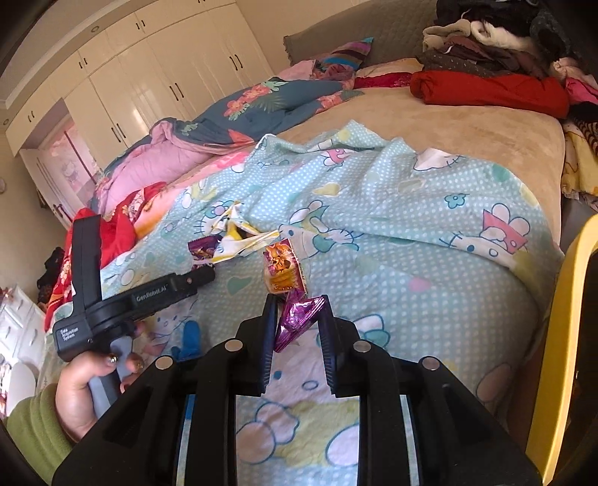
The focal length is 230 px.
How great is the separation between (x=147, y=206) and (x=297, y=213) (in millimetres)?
441

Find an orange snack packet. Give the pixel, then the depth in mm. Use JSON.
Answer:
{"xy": [282, 269], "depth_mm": 154}

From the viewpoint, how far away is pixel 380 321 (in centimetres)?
14.2

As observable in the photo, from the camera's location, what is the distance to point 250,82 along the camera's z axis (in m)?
2.284

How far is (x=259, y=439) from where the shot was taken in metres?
0.105

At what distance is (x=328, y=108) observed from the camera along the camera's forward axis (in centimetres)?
77.9

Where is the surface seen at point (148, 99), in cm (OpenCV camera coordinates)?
(-165.2, -162.7, 175.9)

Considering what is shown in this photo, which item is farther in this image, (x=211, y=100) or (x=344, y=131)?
(x=211, y=100)

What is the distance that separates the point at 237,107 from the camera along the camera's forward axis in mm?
791

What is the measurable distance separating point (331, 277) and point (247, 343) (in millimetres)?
115

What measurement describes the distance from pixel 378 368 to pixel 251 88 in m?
1.054

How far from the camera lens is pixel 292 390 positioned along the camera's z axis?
0.127m

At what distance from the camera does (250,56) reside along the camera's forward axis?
2.099 meters

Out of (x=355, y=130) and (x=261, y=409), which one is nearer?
(x=261, y=409)

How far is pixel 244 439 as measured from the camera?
108 millimetres

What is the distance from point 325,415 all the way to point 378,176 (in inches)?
9.73

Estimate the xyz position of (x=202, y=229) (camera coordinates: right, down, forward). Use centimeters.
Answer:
(-15.0, -2.5, 34.0)

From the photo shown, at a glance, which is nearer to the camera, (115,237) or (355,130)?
(355,130)
